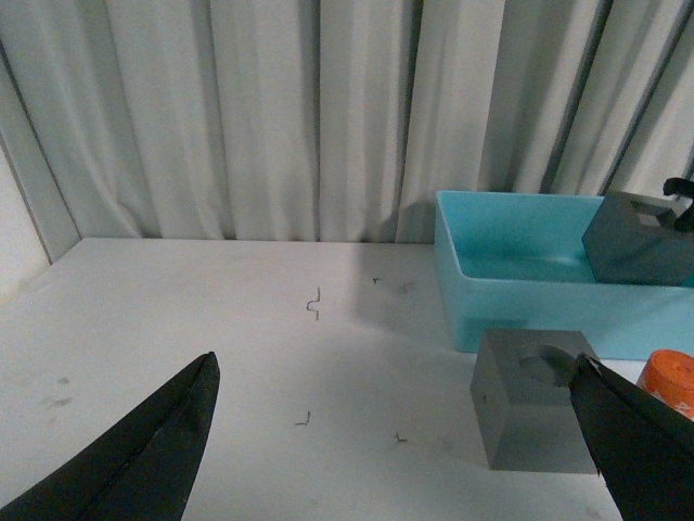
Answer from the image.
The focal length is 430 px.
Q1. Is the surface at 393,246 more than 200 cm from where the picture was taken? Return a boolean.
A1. False

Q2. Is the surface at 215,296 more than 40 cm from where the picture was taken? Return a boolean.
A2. True

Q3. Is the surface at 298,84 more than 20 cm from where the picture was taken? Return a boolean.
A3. True

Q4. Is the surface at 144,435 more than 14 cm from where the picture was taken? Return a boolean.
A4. False

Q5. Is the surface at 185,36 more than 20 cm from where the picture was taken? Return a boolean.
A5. True

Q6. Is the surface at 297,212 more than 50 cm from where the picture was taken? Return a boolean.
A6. True

